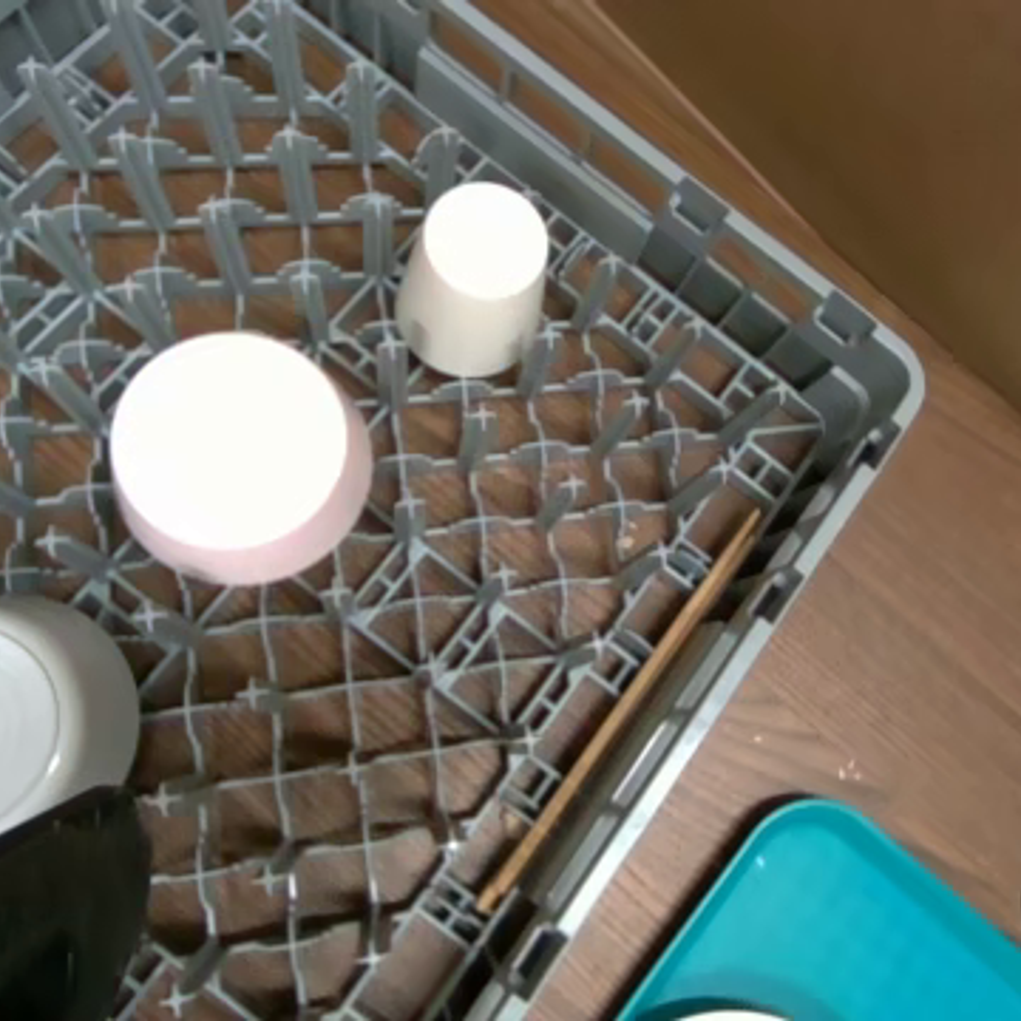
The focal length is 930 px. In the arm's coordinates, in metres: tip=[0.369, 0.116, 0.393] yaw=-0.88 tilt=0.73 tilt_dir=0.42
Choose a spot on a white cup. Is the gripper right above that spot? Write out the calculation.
White cup: at (239, 435)
Where the gripper would land: (407, 756)
Gap right in the picture ~ -0.082 m
Gap up in the picture ~ 0.136 m
Picture right, in the arm's axes = (cos(yaw), sin(yaw)) = (cos(-0.88), sin(-0.88)) = (0.637, -0.771)
Picture up, in the arm's axes = (-sin(yaw), cos(yaw)) = (0.771, 0.637)
Move = gap right * picture right + gap up * picture up = -0.082 * (0.637, -0.771) + 0.136 * (0.771, 0.637) = (0.053, 0.150) m
Goal = tip + move = (0.369, 0.116) + (0.053, 0.150) = (0.422, 0.266) m
Length of the move = sqrt(0.053**2 + 0.150**2) = 0.159 m
Lined up (within 0.02 m)? 0.159 >= 0.02, so no
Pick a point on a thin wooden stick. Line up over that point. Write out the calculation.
Thin wooden stick: at (724, 565)
Where the gripper would land: (407, 756)
Gap right in the picture ~ 0.166 m
Gap up in the picture ~ 0.103 m
Picture right, in the arm's axes = (cos(yaw), sin(yaw)) = (cos(-0.88), sin(-0.88)) = (0.637, -0.771)
Picture up, in the arm's axes = (-sin(yaw), cos(yaw)) = (0.771, 0.637)
Move = gap right * picture right + gap up * picture up = 0.166 * (0.637, -0.771) + 0.103 * (0.771, 0.637) = (0.185, -0.062) m
Goal = tip + move = (0.369, 0.116) + (0.185, -0.062) = (0.554, 0.054) m
Length of the move = sqrt(0.185**2 + (-0.062)**2) = 0.195 m
Already lined up (within 0.02 m)? 0.195 >= 0.02, so no
